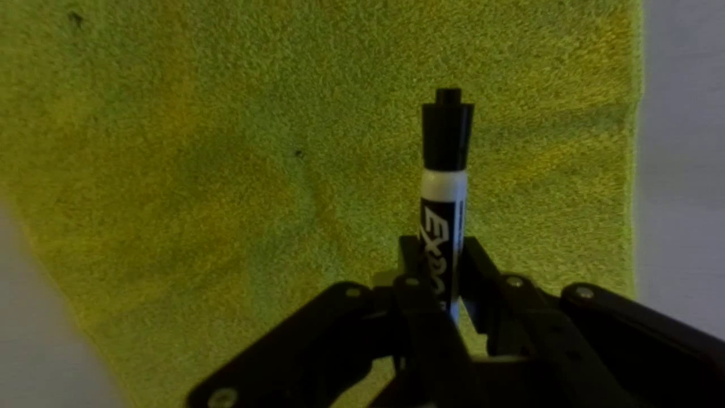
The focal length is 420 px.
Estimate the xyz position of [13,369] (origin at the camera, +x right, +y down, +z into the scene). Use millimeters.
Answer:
(-218, 102, 258)

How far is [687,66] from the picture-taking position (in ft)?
0.638

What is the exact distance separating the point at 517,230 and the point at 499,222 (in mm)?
12

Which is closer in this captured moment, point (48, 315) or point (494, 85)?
point (494, 85)

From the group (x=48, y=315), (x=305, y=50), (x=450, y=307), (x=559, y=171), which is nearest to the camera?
(x=450, y=307)

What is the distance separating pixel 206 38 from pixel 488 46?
126 millimetres

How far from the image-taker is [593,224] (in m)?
0.225

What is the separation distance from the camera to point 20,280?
0.233 metres

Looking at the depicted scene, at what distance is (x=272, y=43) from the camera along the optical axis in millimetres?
186

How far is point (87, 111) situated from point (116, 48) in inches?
1.36

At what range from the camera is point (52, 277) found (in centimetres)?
23.2

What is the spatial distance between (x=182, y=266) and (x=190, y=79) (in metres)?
0.102

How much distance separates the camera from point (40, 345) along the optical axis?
0.252 metres

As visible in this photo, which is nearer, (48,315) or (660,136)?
(660,136)

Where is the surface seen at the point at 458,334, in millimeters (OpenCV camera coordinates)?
(22, 30, 96)

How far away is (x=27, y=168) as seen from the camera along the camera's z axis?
0.207m

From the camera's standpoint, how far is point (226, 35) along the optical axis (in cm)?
18.4
